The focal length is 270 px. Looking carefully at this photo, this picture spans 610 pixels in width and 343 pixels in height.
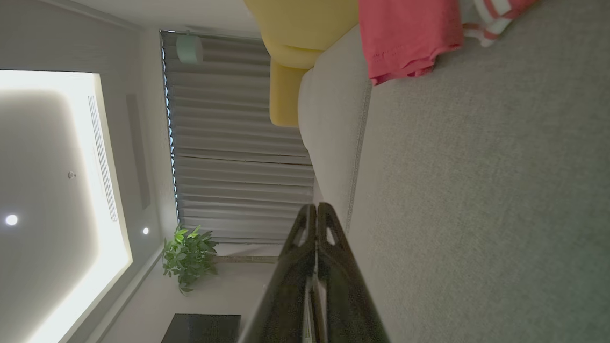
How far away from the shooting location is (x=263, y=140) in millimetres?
3769

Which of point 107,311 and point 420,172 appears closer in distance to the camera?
point 420,172

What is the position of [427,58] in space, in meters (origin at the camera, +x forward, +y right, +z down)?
(0.175, 0.081, -0.074)

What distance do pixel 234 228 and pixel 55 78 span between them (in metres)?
2.76

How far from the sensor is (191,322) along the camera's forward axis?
2.66m

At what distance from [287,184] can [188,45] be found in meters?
2.10

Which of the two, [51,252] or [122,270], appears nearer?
[51,252]

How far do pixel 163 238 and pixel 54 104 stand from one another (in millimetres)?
2487

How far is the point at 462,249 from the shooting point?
0.511 feet

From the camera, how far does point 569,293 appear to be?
0.316 feet

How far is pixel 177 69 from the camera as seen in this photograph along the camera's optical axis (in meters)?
3.46

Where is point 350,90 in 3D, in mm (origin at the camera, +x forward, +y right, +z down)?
(593, 101, -179)

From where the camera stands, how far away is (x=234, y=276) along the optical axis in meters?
3.50

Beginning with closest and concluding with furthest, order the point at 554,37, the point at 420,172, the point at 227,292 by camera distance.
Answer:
1. the point at 554,37
2. the point at 420,172
3. the point at 227,292

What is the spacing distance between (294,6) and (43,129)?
7.632ft

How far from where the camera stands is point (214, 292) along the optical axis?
3.18m

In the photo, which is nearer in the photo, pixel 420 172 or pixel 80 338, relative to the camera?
pixel 420 172

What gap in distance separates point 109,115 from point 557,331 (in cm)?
352.5

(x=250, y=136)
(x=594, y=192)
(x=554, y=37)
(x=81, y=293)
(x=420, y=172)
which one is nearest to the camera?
(x=594, y=192)

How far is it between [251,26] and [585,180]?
292.7cm

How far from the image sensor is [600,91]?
9.4 cm

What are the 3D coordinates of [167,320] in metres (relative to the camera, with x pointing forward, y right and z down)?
(2.729, -1.465, 1.592)

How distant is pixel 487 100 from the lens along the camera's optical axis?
5.88 inches
